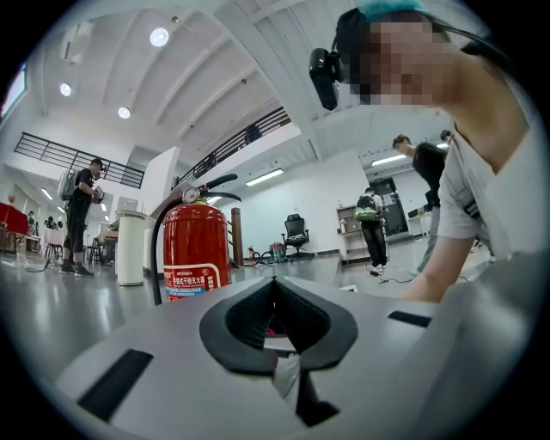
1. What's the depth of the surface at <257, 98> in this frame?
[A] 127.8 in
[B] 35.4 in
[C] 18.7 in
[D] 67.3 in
A
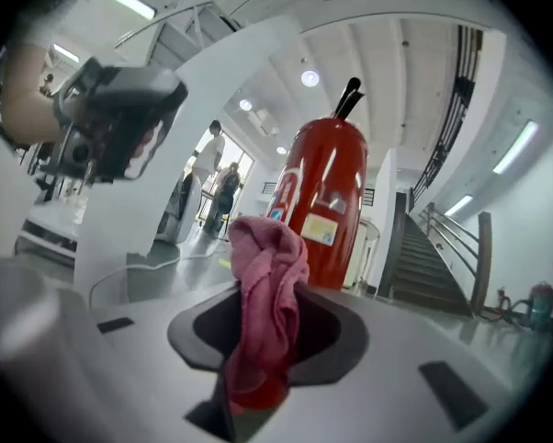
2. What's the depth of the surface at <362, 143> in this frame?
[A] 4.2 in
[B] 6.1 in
B
